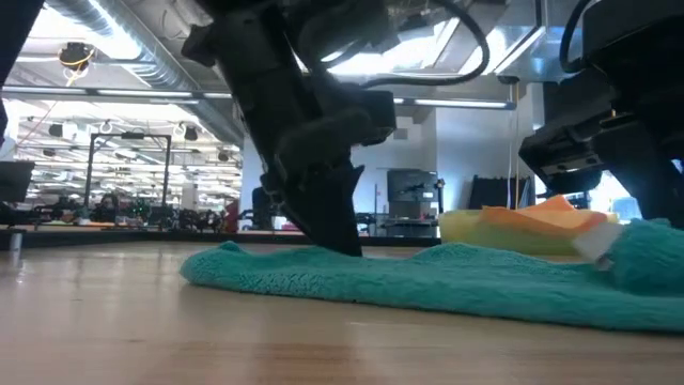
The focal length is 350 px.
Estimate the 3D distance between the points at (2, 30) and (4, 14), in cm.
1.6
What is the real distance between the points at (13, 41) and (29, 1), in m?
0.045
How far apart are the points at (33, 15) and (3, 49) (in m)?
0.047
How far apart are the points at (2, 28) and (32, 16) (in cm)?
3.0
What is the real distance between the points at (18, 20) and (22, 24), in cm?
0.4
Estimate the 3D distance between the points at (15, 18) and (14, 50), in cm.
3.3
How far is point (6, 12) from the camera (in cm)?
35.5
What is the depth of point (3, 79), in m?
0.379
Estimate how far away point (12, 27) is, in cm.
36.4
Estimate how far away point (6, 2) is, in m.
0.351
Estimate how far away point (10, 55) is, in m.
0.373
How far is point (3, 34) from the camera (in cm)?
36.1
